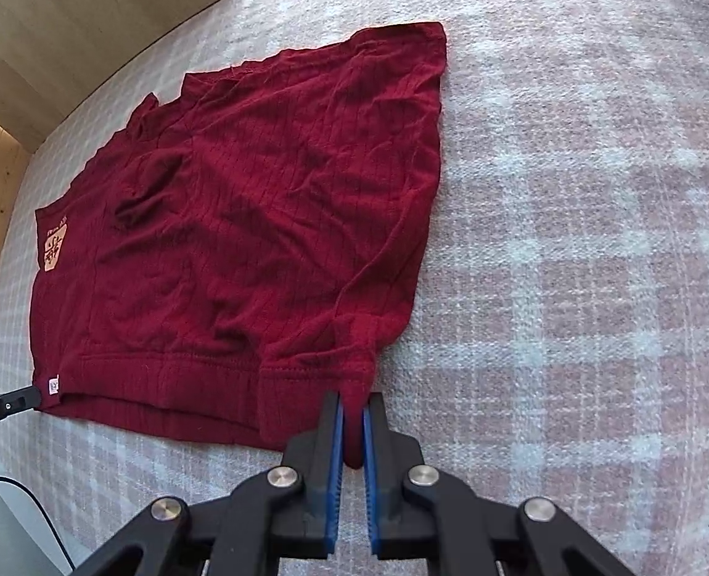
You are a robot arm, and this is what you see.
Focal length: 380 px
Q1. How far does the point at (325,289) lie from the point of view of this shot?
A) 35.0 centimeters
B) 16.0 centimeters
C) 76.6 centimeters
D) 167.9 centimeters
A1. B

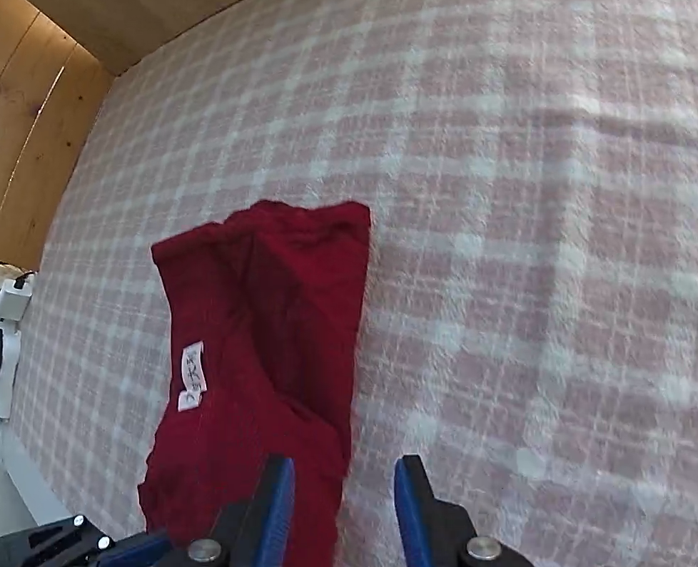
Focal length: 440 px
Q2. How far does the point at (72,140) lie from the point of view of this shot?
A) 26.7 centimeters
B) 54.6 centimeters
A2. B

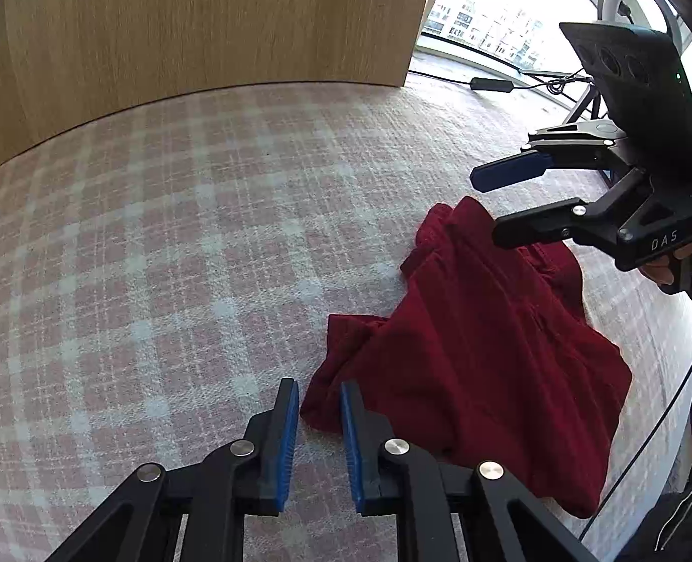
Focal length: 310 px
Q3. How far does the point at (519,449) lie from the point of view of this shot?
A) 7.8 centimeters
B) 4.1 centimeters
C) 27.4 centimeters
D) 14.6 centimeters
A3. D

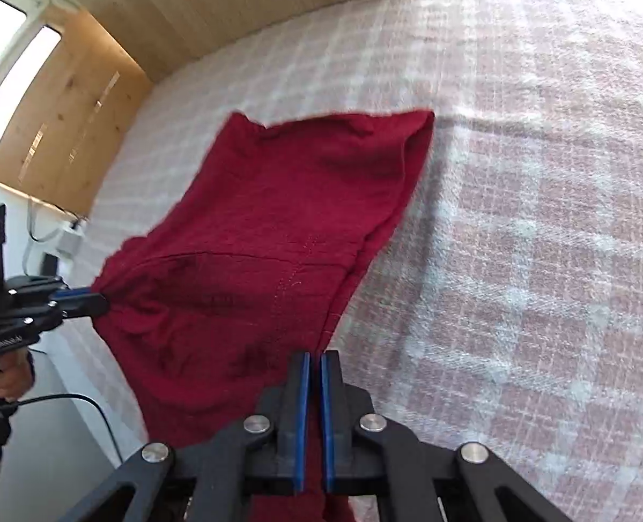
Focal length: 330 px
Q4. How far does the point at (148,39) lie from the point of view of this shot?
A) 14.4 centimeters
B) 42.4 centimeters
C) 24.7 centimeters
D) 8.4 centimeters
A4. B

